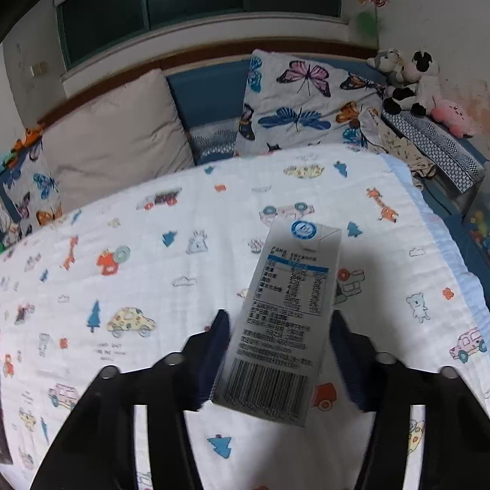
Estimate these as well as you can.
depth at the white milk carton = 3 in
